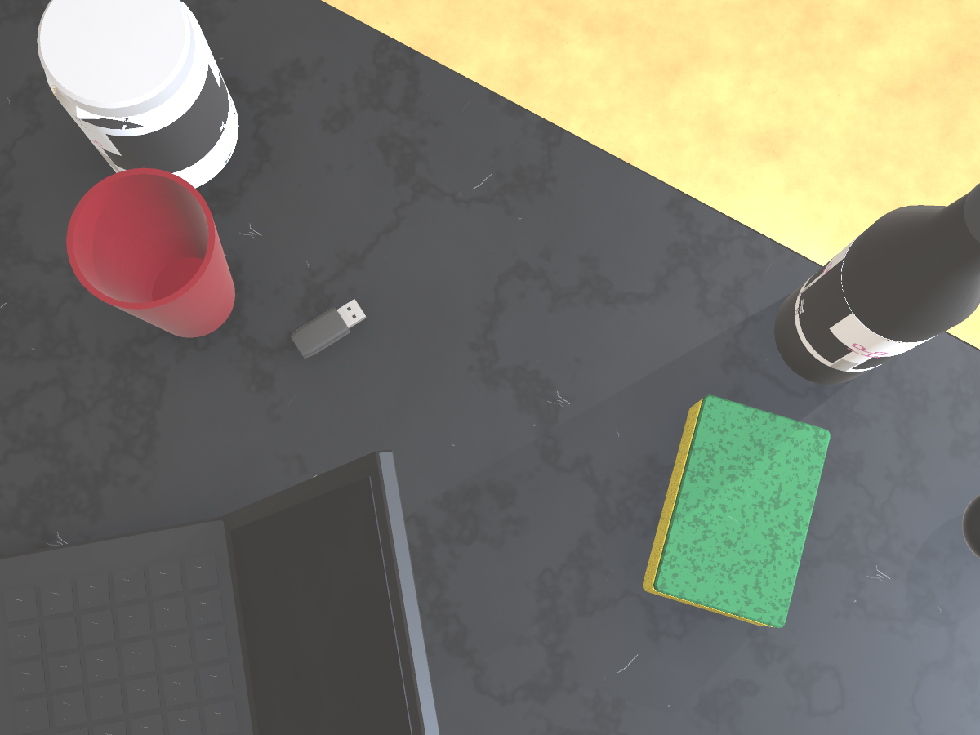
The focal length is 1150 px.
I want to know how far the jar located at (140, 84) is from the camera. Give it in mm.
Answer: 549
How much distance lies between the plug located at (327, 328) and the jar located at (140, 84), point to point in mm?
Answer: 165
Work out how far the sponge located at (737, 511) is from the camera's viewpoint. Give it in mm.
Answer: 600
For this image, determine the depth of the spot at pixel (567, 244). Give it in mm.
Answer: 667
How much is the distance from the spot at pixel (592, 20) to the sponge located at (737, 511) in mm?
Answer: 895
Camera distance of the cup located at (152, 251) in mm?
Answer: 628
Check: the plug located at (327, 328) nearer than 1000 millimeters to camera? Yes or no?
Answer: Yes.
